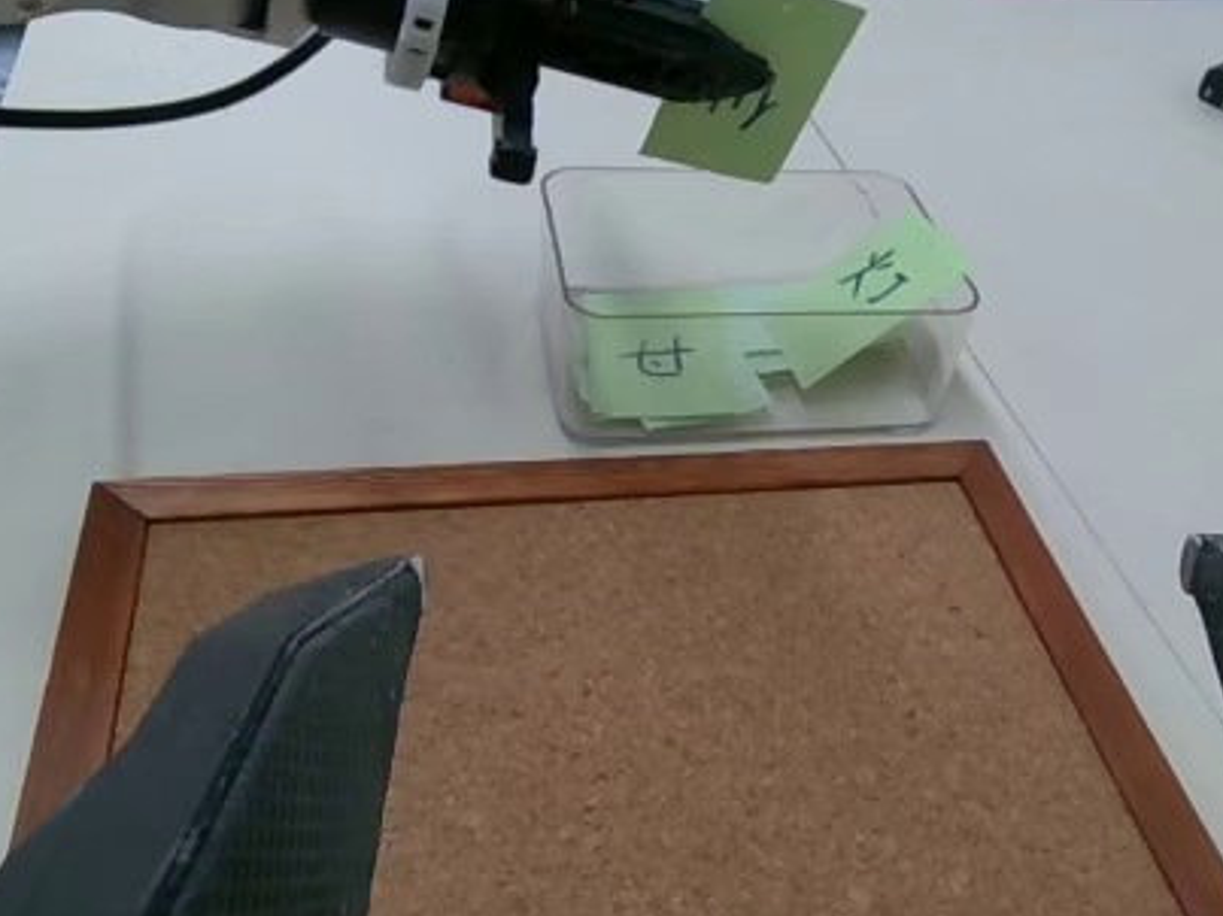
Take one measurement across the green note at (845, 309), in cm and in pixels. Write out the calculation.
Actual size ≈ 7.6 cm
Edges: (784, 353), (947, 237)
Size in pixels = √((947 − 784)² + (353 − 237)²) = 200 px
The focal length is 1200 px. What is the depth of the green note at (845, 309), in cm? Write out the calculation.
Distance from the camera = focal length × actual size / size in pixels = 1200 × 7.6 / 200 = 45.6 cm
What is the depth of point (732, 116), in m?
0.410
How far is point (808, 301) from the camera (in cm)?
46.8
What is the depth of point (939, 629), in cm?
36.1
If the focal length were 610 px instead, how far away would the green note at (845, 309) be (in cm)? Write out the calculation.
Distance from the camera = focal length × actual size / size in pixels = 610 × 7.6 / 200 = 23.2 cm
